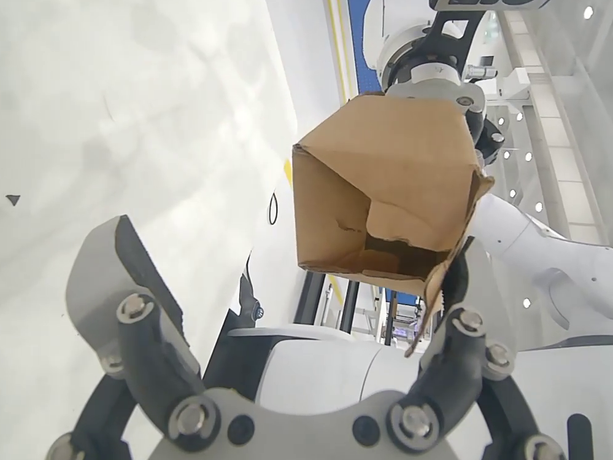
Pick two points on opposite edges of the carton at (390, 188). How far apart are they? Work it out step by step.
Physical span ≈ 8.1 cm
Edge pixels: (292, 159), (472, 213)
Span in the image = sqrt((472 - 292)^2 + (213 - 159)^2) = 188 px
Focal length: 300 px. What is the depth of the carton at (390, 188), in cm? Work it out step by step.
Depth = focal length * physical span / span in the image = 300 * 8.1 / 188 = 12.9 cm
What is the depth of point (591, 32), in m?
4.194
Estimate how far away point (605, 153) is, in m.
4.117
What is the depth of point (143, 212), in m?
0.274
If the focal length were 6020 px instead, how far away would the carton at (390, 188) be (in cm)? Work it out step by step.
Depth = focal length * physical span / span in the image = 6020 * 8.1 / 188 = 259.4 cm
